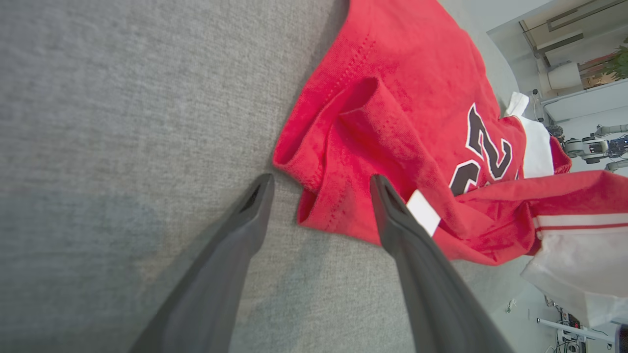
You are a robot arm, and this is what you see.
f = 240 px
Q: What's the camera depth reading for the point at (173, 149)? A rough figure will do.
A: About 8 cm.
Q: Which is closest to the camera between the point at (64, 95) and the white label at (422, 211)?
A: The nearer one is the point at (64, 95).
Q: How far into the scene is the point at (190, 129), counting from the camera? A rough figure will do.
A: Looks like 8 cm.
Q: How far is the point at (173, 149) to the white label at (422, 211)? A rough figure will do.
A: Looks like 12 cm.
Q: What's the depth to the point at (438, 13)? A rough figure will do.
A: Estimated at 17 cm.
Q: Is the point at (356, 197) nearer the camera than the point at (545, 25) is?
A: Yes.
